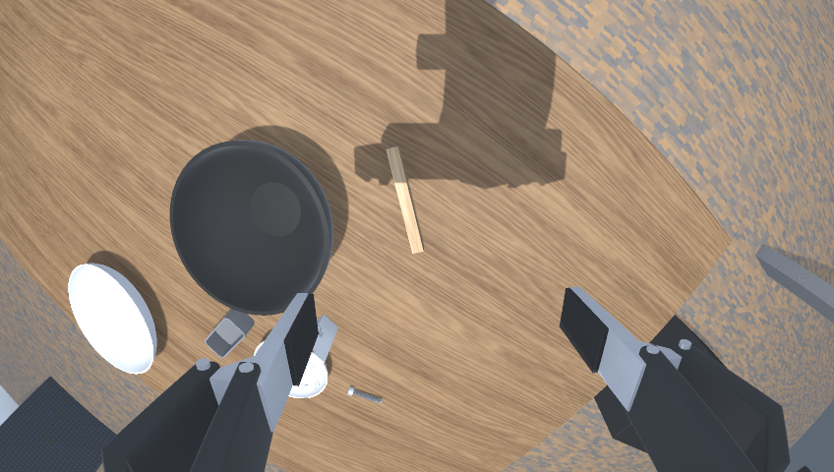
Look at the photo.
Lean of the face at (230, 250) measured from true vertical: 39°
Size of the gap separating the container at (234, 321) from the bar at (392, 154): 23.5 cm
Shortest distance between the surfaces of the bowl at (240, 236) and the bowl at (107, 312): 16.1 cm
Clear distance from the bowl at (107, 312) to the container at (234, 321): 8.6 cm
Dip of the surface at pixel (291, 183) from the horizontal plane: 37°
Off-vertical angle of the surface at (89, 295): 49°
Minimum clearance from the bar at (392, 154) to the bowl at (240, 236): 6.9 cm
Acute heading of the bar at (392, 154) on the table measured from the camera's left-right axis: 77°
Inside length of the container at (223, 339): 6.5 cm
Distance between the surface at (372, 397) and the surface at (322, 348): 13.4 cm
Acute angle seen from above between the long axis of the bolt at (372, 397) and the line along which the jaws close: 22°
